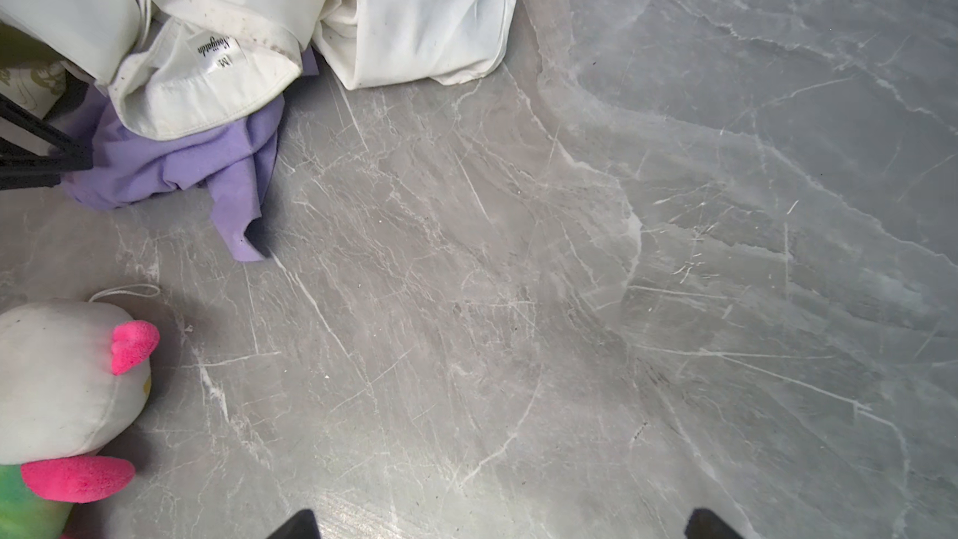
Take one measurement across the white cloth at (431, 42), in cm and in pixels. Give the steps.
Real size ≈ 15.7 cm
Opposite edges: (313, 42), (506, 42)
Size in pixels = 506 − 313 = 193 px
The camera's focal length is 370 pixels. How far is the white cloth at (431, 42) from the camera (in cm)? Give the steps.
Depth = focal length × real size / size in pixels = 370 × 15.7 / 193 = 30.1 cm
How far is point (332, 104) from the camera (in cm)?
33.9
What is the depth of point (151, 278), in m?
0.334
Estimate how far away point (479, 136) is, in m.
0.309
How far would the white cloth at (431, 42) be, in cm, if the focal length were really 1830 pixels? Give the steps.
Depth = focal length × real size / size in pixels = 1830 × 15.7 / 193 = 148.9 cm
